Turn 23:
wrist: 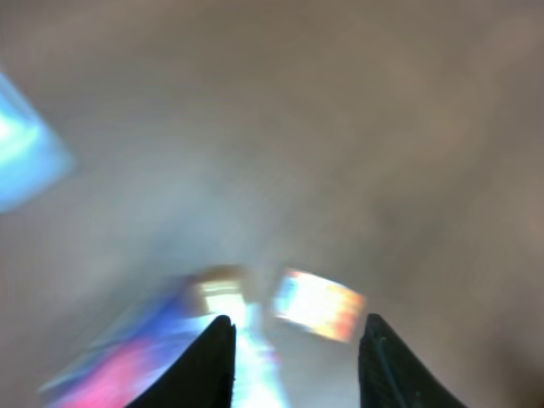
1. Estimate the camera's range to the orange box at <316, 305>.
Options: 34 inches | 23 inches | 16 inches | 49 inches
16 inches
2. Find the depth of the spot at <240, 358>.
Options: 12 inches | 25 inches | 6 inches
12 inches
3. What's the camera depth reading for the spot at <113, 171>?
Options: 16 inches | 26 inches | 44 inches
16 inches
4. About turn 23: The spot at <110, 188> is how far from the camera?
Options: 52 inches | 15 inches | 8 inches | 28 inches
15 inches
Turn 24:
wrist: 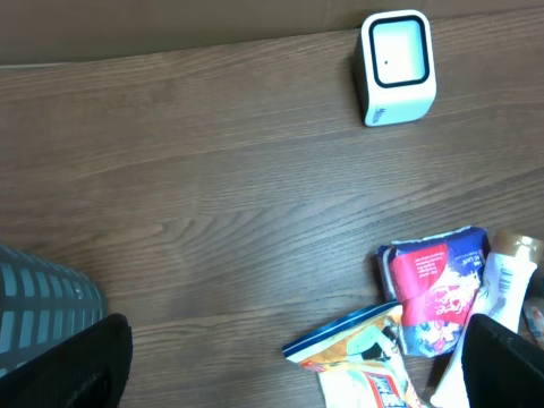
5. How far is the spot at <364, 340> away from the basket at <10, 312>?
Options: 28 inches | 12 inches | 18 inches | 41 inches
12 inches
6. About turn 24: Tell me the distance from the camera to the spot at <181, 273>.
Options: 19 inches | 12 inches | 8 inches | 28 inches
19 inches
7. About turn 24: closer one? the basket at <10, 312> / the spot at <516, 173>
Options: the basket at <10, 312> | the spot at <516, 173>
the basket at <10, 312>
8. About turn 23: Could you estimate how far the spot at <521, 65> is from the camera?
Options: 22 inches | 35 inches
22 inches
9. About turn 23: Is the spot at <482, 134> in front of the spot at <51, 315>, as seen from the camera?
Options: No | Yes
No
